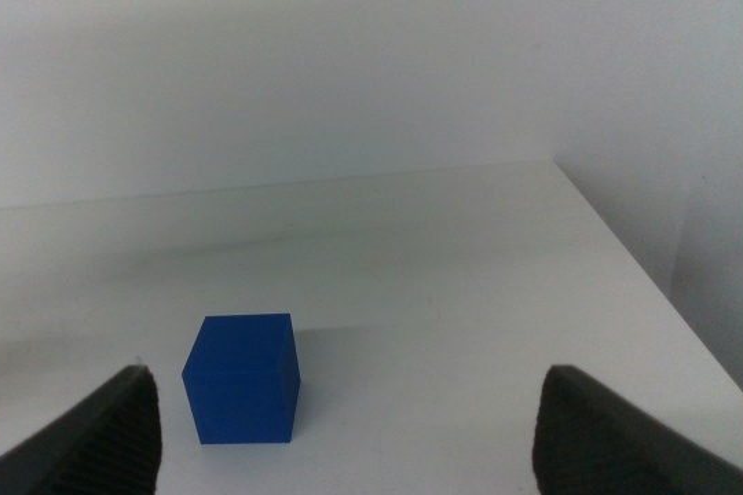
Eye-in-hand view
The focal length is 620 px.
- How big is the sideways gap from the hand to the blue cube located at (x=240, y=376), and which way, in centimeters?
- 4.3 centimeters to the left
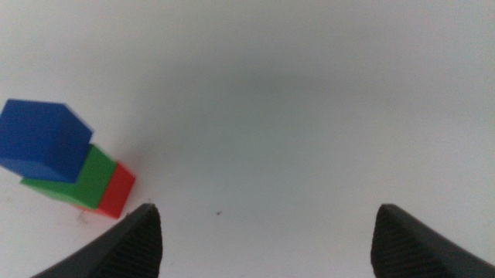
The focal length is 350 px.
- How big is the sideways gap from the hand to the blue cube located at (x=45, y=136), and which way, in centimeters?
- 16.0 centimeters to the left
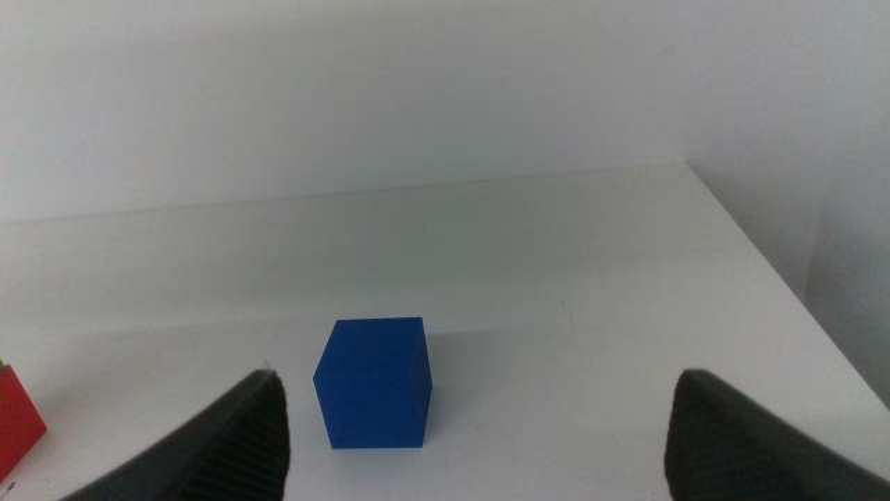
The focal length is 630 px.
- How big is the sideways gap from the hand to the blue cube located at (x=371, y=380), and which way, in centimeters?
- 4.1 centimeters to the left
